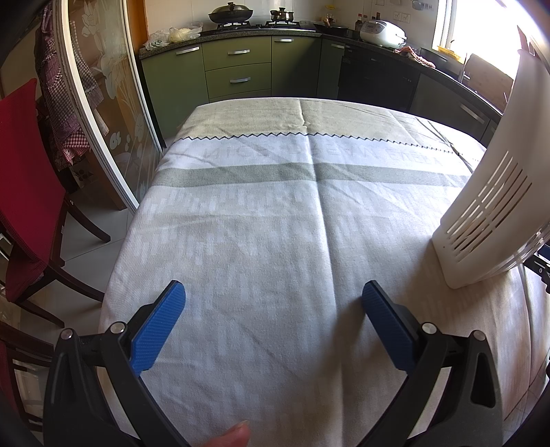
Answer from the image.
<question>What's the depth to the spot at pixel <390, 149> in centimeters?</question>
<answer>20.3 cm</answer>
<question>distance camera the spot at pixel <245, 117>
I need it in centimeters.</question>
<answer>23.3 cm</answer>
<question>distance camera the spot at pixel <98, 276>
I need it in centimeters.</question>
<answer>81.7 cm</answer>
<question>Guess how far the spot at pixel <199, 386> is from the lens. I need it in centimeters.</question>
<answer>8.1 cm</answer>
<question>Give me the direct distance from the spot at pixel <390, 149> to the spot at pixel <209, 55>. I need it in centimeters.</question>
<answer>139.1 cm</answer>
